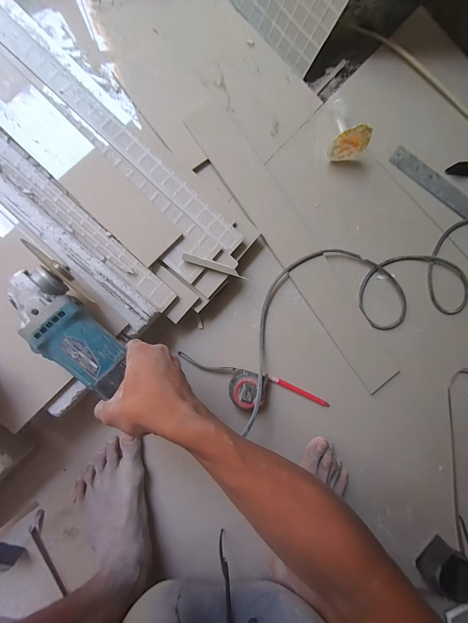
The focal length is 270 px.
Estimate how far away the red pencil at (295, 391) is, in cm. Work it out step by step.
Edge pixels: (268, 376), (329, 406)
Real span across the view ≈ 12.5 cm
Span in pixels = sqrt((329 - 268)^2 + (406 - 376)^2) = 68 px
Distance from the camera = focal length * real span / span in pixels = 270 * 12.5 / 68 = 49.6 cm
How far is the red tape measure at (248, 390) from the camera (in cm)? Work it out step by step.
Edge pixels: (248, 370), (248, 411)
Real span across the view ≈ 7.0 cm
Span in pixels = 411 - 370 = 41 px
Distance from the camera = focal length * real span / span in pixels = 270 * 7.0 / 41 = 46.1 cm
